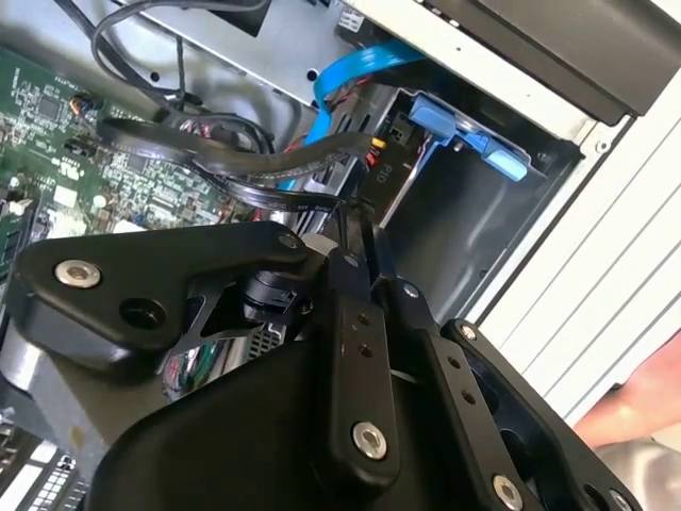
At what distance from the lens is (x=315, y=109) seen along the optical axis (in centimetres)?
20.4

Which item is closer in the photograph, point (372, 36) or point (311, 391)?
point (311, 391)

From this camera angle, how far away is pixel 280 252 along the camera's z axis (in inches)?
4.26

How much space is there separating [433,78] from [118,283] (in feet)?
0.407

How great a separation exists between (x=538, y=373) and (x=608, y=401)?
195 mm

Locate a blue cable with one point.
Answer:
(346,69)

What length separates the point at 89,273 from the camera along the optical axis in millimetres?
73

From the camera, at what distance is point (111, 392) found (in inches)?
2.61

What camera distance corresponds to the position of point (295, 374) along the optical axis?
0.081 meters

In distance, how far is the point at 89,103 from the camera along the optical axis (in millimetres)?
264

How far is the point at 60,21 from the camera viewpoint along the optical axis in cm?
26.2

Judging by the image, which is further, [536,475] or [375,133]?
[375,133]

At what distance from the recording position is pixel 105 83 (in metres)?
0.277

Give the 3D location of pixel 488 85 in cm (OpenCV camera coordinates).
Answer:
(4.8, -5.4, 13.4)

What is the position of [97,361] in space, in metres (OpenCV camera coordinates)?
(-0.038, 0.017, 0.066)

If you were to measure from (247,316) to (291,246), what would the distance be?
0.85 inches

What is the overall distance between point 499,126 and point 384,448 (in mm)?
129

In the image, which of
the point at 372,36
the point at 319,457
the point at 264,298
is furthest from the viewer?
the point at 372,36
